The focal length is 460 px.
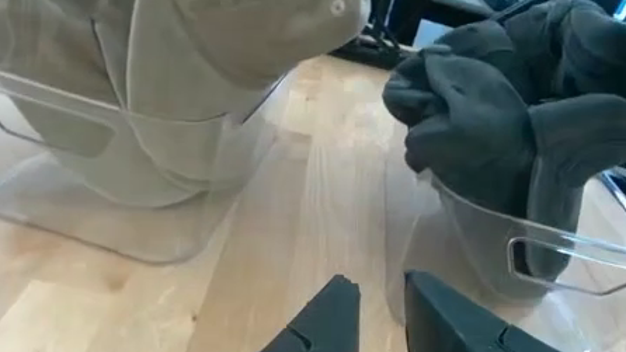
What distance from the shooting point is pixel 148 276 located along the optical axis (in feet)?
0.92

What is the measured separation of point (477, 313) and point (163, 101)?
0.800 feet

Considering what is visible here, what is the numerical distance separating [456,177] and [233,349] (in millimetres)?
159

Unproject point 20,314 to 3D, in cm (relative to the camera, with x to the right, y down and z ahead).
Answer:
(-15.4, 7.3, 24.1)

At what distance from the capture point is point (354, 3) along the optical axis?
0.836 ft

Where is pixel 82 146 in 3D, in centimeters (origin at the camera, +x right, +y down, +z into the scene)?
(-12.5, -1.6, 25.3)

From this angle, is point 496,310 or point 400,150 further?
point 400,150

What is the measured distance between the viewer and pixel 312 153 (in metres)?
0.45

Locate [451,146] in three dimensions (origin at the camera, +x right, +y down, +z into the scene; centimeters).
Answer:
(7.5, -1.6, 24.4)

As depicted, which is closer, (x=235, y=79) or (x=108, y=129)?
(x=108, y=129)

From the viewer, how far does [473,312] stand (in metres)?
0.08

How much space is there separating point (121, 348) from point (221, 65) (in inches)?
6.43

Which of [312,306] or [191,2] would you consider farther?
[191,2]

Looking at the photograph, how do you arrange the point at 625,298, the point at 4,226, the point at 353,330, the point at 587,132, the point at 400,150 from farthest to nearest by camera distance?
the point at 400,150
the point at 4,226
the point at 625,298
the point at 587,132
the point at 353,330

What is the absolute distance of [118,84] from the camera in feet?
0.92

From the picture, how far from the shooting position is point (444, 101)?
27.6 centimetres

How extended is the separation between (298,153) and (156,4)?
0.717 feet

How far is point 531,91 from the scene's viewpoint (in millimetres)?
293

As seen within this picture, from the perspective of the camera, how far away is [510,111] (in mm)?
244

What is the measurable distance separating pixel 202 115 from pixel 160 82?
31 millimetres

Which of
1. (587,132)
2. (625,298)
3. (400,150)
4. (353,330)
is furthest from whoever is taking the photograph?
(400,150)

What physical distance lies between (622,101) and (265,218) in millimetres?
241

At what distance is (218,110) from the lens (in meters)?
0.29
